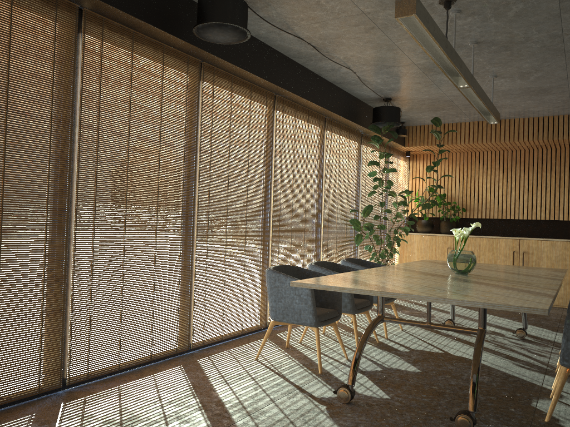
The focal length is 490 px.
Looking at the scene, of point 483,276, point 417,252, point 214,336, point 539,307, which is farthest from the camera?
point 417,252

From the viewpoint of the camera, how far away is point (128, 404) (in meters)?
3.67

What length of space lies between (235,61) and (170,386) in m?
3.33

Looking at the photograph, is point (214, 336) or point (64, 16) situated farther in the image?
point (214, 336)

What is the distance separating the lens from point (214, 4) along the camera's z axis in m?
4.21

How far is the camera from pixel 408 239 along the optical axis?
10.7 metres

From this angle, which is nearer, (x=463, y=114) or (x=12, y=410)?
(x=12, y=410)

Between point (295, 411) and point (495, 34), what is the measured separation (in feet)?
14.3

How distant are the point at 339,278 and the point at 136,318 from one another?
6.20 ft

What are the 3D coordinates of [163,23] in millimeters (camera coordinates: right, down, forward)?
(-1081, -1703, 4409)

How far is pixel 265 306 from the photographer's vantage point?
6364mm

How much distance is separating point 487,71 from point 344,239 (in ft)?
11.2

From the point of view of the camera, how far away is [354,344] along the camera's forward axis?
575 centimetres

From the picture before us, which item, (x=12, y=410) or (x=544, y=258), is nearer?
(x=12, y=410)

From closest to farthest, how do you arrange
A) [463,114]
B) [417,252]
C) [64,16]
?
1. [64,16]
2. [463,114]
3. [417,252]

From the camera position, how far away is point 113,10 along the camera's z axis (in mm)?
4011

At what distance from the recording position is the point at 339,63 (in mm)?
6410

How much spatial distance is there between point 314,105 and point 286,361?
365 centimetres

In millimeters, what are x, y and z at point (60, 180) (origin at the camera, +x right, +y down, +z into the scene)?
(-1744, -253, 3842)

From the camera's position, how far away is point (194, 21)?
475 cm

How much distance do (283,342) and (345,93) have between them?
4066 millimetres

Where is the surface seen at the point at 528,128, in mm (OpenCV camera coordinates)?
(4527, -1578, 9175)

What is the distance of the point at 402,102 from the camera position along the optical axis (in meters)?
8.29
